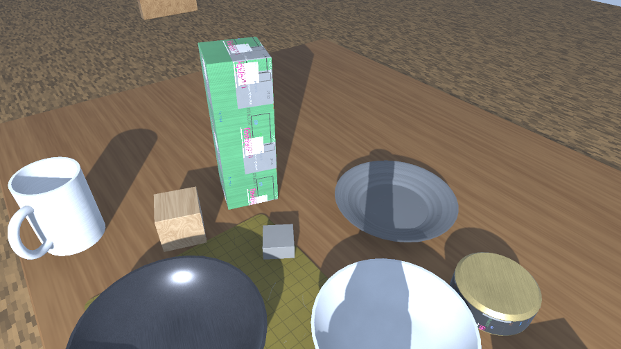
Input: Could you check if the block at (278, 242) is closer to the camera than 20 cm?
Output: no
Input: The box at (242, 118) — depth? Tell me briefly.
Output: Close to 45.7 cm.
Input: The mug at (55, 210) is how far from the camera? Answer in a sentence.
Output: Its depth is about 42.8 cm.
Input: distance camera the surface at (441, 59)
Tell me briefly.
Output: 254.2 cm.
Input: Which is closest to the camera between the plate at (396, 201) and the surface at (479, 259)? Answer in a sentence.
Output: The surface at (479, 259) is closer to the camera.
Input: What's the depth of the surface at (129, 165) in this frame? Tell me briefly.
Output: Somewhere near 60.8 cm.
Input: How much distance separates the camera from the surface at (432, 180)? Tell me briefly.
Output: 56.3 cm, roughly.
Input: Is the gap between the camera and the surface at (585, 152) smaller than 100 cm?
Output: no
